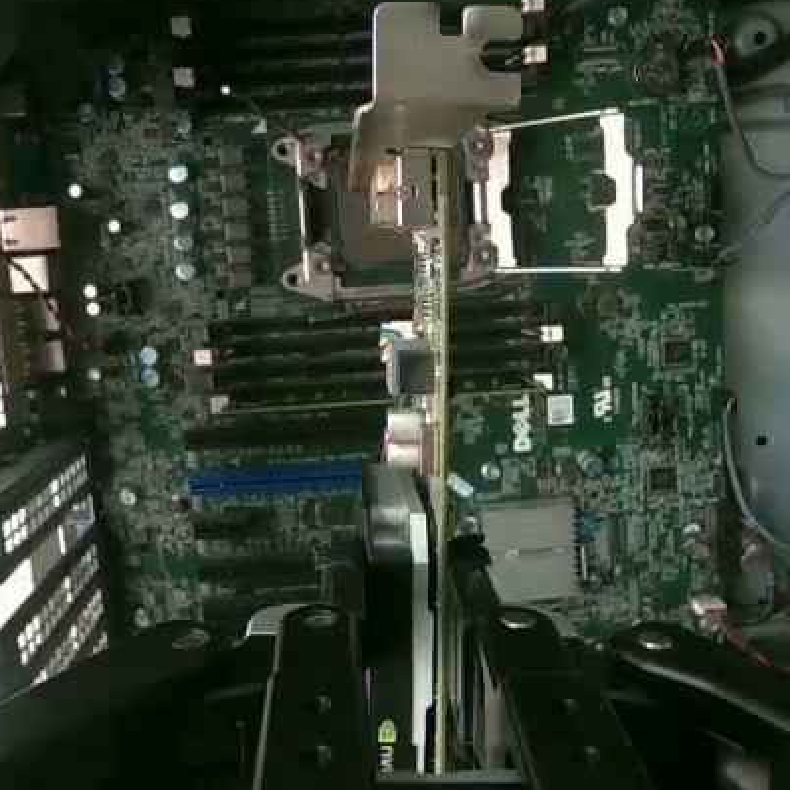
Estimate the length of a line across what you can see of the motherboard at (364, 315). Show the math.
True span ~ 28.5 cm
Endpoints: (74, 324), (719, 305)
Span in the image = sqrt((719 - 74)**2 + (324 - 305)**2) = 645 px
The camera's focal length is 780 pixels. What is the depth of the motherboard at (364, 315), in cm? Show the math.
Depth = focal length * true span / span in the image = 780 * 28.5 / 645 = 34.5 cm
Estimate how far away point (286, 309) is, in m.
0.343
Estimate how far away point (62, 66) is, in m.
0.330
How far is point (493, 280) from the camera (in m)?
0.341
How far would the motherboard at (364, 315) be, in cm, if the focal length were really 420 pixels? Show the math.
Depth = focal length * true span / span in the image = 420 * 28.5 / 645 = 18.6 cm
